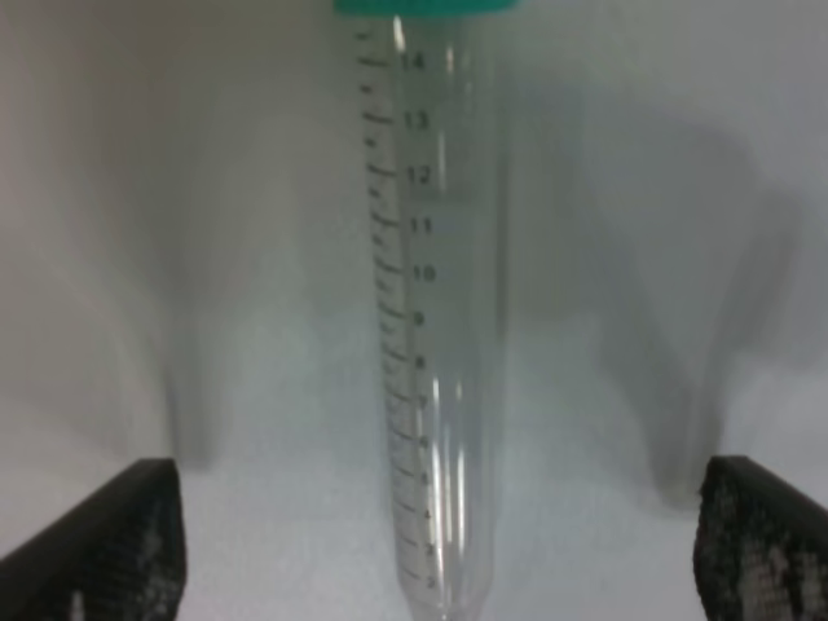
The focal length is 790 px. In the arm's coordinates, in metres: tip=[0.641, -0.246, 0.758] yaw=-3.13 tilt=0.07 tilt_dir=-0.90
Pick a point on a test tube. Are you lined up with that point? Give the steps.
Test tube: pixel (434, 324)
Spot straight below the gripper: (432, 479)
Gap right in the image ≈ -0.001 m
Gap up in the image ≈ 0.027 m
Image right, in the arm's axes = (cos(yaw), sin(yaw)) = (cos(-3.13), sin(-3.13)) = (-1.000, -0.012)
Image up, in the arm's axes = (-sin(yaw), cos(yaw)) = (0.012, -1.000)
Move = gap right · image right + gap up · image up = -0.001 · (-1.000, -0.012) + 0.027 · (0.012, -1.000) = (0.001, -0.027) m
New position = tip + move = (0.641, -0.246) + (0.001, -0.027) = (0.642, -0.273) m
Length of the move = √(0.001² + (-0.027)²) = 0.027 m
Lined up (within 0.02 m)? 0.027 ≥ 0.02, so no
